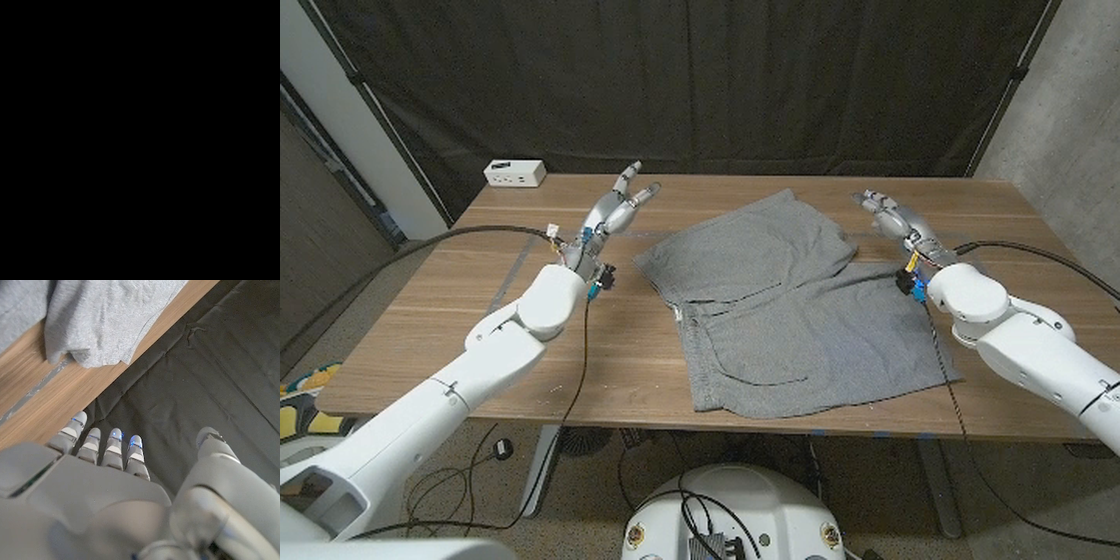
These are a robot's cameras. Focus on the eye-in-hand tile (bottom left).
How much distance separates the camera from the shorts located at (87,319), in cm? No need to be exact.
~18 centimetres
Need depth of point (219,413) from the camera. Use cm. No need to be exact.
~56 centimetres
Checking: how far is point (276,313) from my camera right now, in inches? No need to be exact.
~24 inches
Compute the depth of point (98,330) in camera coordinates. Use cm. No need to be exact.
~22 centimetres
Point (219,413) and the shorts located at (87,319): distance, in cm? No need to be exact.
~49 centimetres
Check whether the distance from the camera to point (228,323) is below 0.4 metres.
nope
